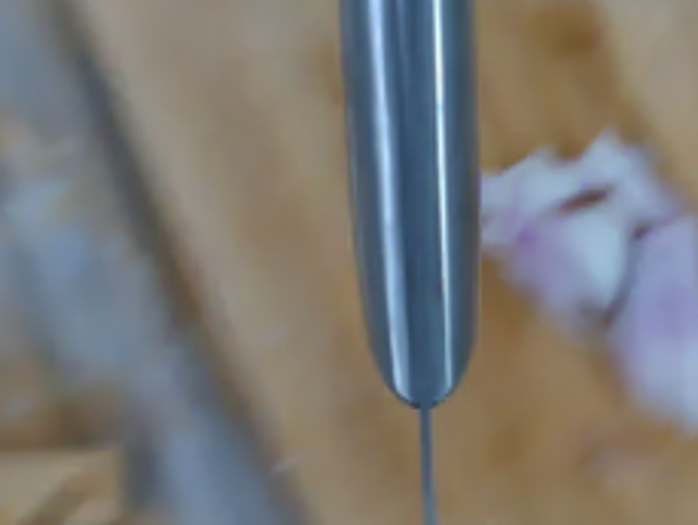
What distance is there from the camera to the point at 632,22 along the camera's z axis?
1.285 feet

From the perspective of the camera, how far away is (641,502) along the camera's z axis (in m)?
0.40

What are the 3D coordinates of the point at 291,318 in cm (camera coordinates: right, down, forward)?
(-1.7, 1.7, 40.6)

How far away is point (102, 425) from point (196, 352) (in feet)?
0.12

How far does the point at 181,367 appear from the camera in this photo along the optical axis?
1.401ft

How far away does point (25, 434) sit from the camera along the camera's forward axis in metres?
0.43

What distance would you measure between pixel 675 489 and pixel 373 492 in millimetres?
89

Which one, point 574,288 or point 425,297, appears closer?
point 425,297

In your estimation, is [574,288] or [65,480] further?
[65,480]

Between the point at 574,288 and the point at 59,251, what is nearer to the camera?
the point at 574,288

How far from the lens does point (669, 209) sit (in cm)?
39.1

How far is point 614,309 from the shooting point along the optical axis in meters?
0.39

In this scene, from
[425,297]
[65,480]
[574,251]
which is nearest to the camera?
[425,297]

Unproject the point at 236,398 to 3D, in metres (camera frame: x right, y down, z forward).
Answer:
(-0.034, 0.042, 0.427)

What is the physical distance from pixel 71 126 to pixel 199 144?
0.148ft

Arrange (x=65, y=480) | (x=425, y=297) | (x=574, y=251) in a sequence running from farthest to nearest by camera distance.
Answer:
1. (x=65, y=480)
2. (x=574, y=251)
3. (x=425, y=297)

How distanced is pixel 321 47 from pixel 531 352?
0.355 ft

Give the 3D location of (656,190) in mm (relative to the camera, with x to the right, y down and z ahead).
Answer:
(89, -21, 391)

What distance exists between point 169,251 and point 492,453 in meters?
0.12

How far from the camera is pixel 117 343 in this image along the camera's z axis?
16.85 inches

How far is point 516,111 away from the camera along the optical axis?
39.6 centimetres

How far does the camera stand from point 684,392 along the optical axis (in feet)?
1.28

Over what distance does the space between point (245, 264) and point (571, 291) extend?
9.5 cm
